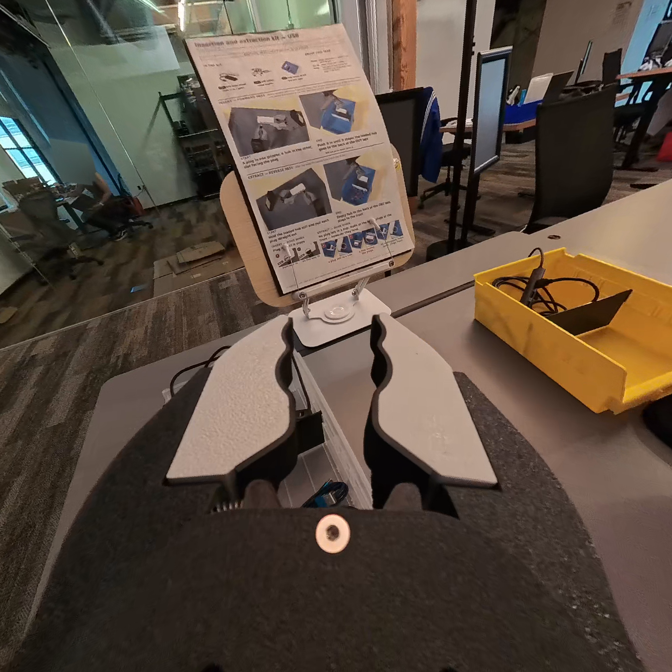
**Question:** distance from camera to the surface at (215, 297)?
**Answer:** 2464 millimetres

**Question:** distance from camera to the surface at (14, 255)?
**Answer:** 3735 millimetres

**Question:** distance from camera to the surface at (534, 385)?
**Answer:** 457 millimetres

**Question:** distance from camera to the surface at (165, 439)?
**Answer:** 69 millimetres

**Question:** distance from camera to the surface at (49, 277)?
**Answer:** 3622 millimetres

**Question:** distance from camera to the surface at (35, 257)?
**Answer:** 3648 millimetres

